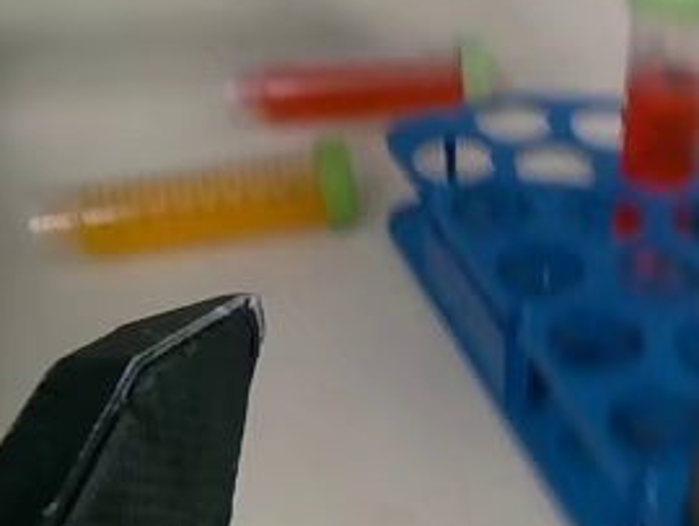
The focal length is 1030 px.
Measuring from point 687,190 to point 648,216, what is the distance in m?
0.02

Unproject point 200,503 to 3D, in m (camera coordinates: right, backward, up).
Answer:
(-0.012, -0.086, -0.019)

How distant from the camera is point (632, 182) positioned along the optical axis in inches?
13.41

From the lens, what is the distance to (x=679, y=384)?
0.26m

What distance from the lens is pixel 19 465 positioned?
0.07 m

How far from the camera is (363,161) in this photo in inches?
17.26

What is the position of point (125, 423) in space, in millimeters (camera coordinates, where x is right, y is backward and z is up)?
(-15, -74, -11)

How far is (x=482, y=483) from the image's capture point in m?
0.30

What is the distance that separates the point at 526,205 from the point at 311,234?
96mm

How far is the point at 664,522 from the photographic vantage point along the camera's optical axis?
0.23 meters

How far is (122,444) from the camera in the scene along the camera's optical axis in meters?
0.07

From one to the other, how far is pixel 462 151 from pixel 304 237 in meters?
0.07

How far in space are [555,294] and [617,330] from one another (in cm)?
2.8

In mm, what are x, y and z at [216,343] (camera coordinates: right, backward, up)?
(-11, -91, -7)

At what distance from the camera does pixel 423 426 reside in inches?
12.48

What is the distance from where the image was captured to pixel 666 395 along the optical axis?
0.860ft
